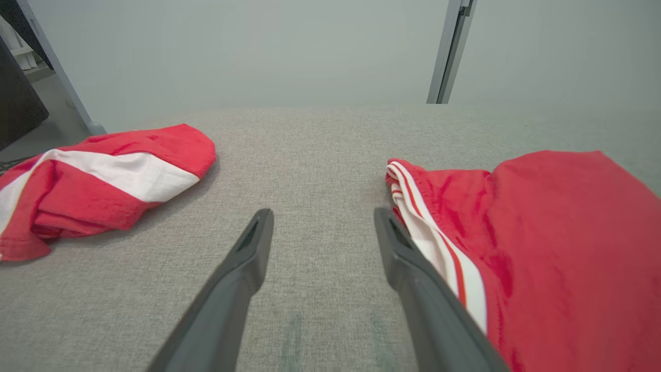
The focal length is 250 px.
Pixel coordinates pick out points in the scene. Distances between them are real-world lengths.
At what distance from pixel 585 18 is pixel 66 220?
3.324 ft

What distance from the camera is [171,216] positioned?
0.212 metres

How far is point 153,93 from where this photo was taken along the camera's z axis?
0.669 m

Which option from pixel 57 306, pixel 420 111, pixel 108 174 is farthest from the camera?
pixel 420 111

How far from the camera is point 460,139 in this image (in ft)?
0.979

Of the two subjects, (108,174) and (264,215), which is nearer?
(264,215)

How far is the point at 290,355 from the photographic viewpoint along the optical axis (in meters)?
0.139

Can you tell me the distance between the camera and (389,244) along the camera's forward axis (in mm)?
86

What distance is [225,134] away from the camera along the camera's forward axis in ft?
1.083

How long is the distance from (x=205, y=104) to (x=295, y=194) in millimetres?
609

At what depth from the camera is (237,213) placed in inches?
8.34

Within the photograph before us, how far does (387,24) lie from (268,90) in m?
0.333

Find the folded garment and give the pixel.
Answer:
(557,247)

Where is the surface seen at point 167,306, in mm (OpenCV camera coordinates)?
(-103, 69, 158)

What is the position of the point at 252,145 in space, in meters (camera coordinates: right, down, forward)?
(-0.092, -0.062, 0.300)

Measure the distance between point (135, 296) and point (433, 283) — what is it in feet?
0.612

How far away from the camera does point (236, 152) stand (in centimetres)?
28.9

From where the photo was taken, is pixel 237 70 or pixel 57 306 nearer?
pixel 57 306
